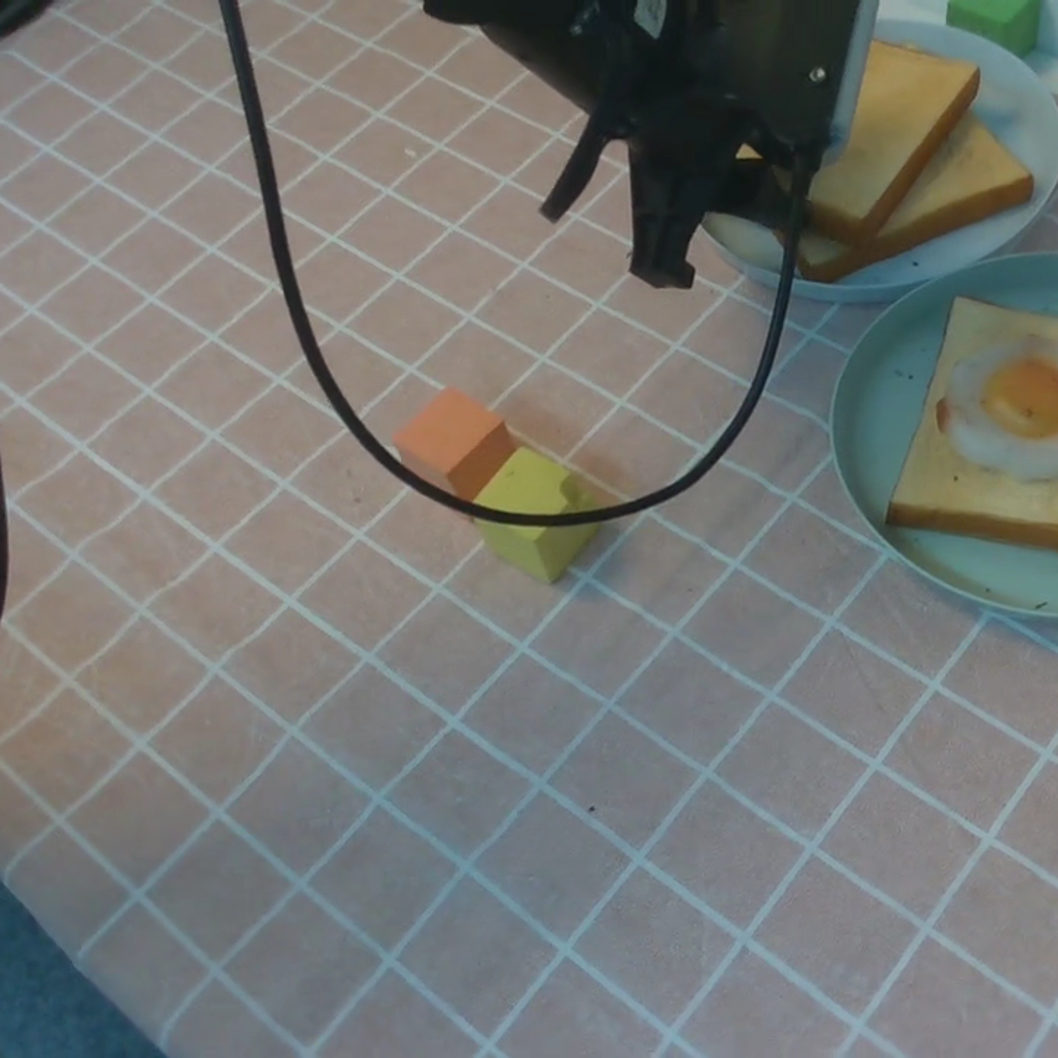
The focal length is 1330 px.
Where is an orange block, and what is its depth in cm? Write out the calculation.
Position in the image: (451, 443)
Opposite edges: (420, 413), (493, 476)
Apparent size = √((493 − 420)² + (476 − 413)²) = 96 px
Actual size ≈ 4.1 cm
Distance = focal length × actual size / apparent size = 1330 × 4.1 / 96 = 56.8 cm
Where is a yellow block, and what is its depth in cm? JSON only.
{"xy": [537, 487], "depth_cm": 53.8}
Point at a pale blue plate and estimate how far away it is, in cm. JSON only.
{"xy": [1032, 582], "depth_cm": 52.7}
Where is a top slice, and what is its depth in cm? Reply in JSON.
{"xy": [922, 85], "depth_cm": 62.2}
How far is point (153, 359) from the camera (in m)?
0.656
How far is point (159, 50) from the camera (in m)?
0.799
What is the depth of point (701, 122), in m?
0.520
